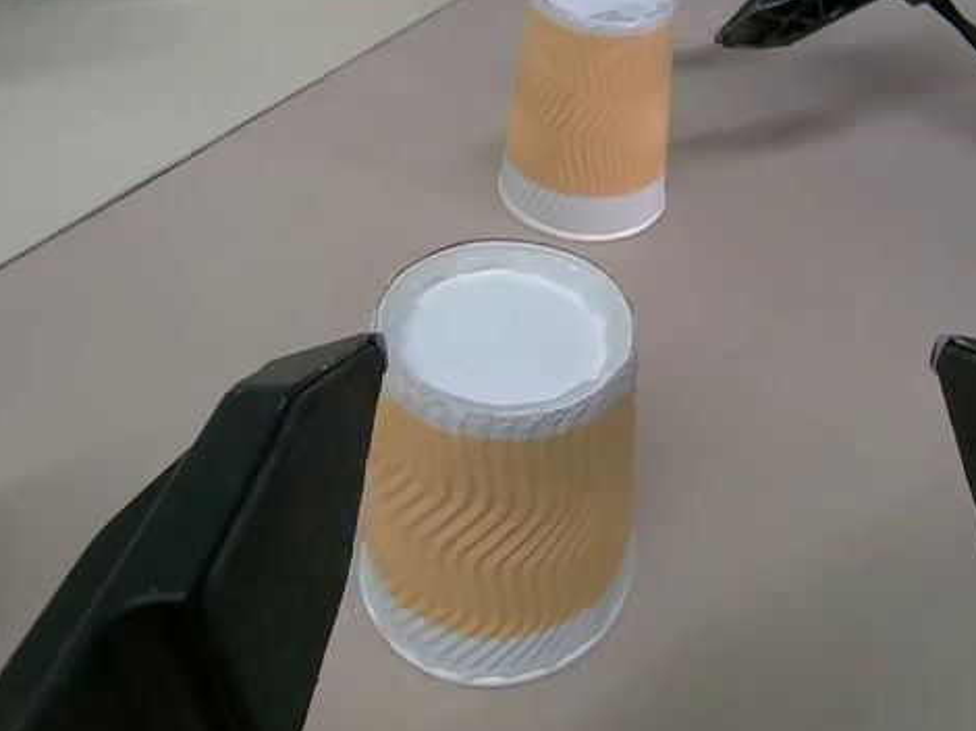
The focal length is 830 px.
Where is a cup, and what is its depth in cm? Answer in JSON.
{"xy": [499, 497], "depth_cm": 15.7}
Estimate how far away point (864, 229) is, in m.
0.337
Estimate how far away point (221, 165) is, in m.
0.331
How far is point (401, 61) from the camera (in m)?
0.414
